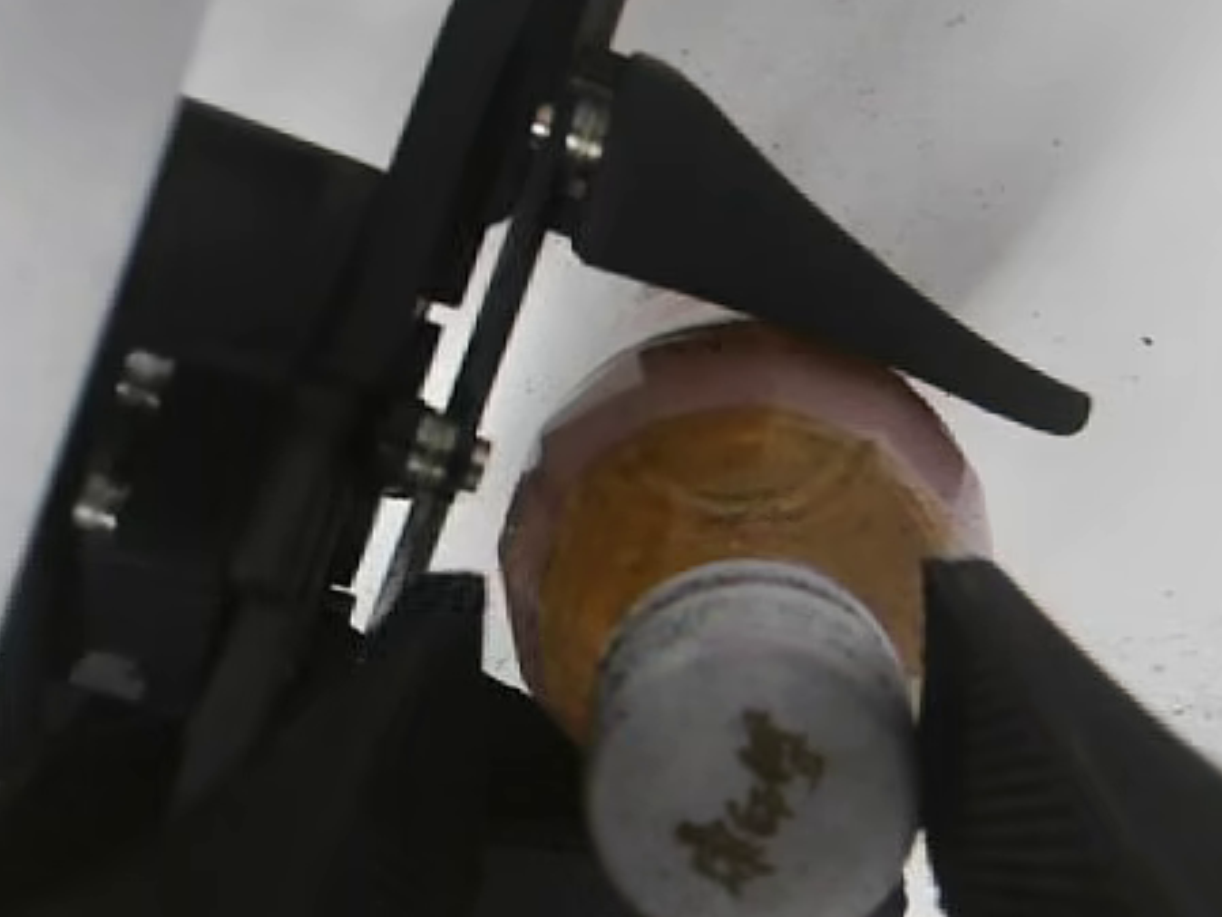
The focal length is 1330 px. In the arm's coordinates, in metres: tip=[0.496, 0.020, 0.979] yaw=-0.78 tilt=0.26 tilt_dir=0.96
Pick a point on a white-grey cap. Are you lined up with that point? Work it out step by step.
White-grey cap: at (747, 782)
Where the gripper would land: (706, 670)
Error right in the picture ≈ 0.004 m
Error up in the picture ≈ -0.005 m
Picture right, in the arm's axes = (cos(yaw), sin(yaw)) = (cos(-0.78), sin(-0.78)) = (0.711, -0.703)
Picture up, in the arm's axes = (-sin(yaw), cos(yaw)) = (0.703, 0.711)
Move = error right * picture right + error up * picture up = 0.004 * (0.711, -0.703) + (-0.005) * (0.703, 0.711) = (-0.001, -0.006) m
Goal = tip + move = (0.496, 0.020) + (-0.001, -0.006) = (0.495, 0.014) m
Length of the move = sqrt((-0.001)^2 + (-0.006)^2) = 0.006 m
Lined up (within 0.02 m)? 0.006 < 0.02, so yes
